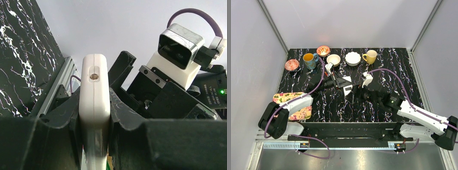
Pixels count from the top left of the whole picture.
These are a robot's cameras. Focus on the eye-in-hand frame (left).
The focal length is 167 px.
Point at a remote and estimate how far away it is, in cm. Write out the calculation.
Location: (94, 93)
Opposite edges: (78, 111), (109, 111)
Apparent size = 109 - 78 = 31 px
Real size ~ 1.6 cm
Distance from the camera = focal length * real size / apparent size = 167 * 1.6 / 31 = 8.6 cm
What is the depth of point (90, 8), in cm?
69.0
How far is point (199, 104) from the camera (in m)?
0.178
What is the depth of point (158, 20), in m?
0.699
